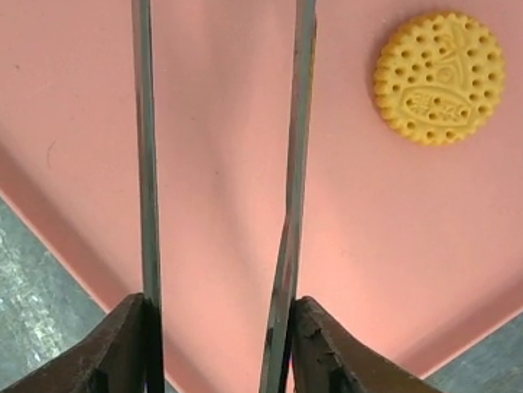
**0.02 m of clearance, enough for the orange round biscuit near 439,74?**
no

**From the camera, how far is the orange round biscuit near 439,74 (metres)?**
about 0.204 m

